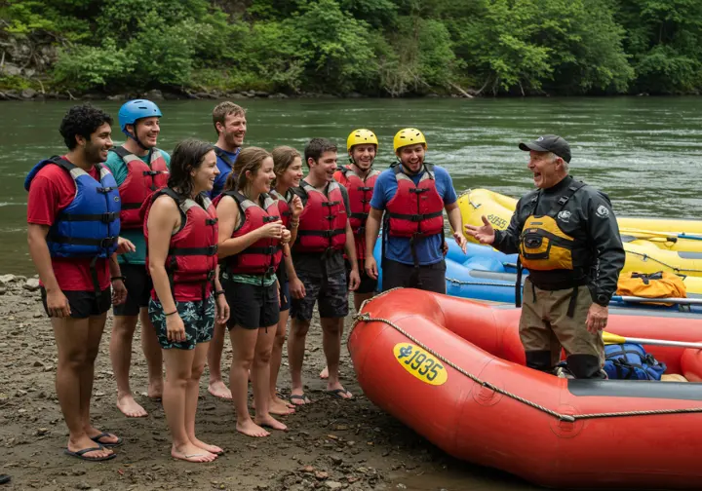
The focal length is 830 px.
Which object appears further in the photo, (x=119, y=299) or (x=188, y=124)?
(x=188, y=124)

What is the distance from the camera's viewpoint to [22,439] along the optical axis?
13.0 ft

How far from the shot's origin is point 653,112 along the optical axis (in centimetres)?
2394

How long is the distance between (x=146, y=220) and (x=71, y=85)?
20.5 meters

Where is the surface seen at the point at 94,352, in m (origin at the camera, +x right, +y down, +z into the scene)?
(-1.14, 0.47, 3.69)

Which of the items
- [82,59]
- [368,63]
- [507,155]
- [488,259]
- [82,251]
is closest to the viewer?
[82,251]

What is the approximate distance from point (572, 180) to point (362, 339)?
4.39 feet

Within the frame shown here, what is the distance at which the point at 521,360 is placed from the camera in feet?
15.2

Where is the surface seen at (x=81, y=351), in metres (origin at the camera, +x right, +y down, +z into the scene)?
(-1.18, 0.46, 3.62)

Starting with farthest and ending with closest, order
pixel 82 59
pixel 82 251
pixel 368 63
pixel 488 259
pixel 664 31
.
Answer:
pixel 664 31 → pixel 368 63 → pixel 82 59 → pixel 488 259 → pixel 82 251

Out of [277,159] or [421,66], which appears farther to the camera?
[421,66]

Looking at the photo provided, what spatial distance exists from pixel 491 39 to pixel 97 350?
27.3 meters

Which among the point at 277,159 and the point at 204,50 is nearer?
the point at 277,159

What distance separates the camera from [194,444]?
12.5ft

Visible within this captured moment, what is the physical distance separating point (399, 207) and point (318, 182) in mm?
533

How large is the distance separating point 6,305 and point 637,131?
16.3 metres

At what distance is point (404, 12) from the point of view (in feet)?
101

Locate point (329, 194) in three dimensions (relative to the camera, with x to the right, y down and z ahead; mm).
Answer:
(-122, -285, 4609)

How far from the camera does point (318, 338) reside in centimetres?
588

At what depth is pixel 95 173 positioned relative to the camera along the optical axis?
3689 mm

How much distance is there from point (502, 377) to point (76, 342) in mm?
1897

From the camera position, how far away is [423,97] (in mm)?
26922

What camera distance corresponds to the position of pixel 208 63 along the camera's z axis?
82.8 ft
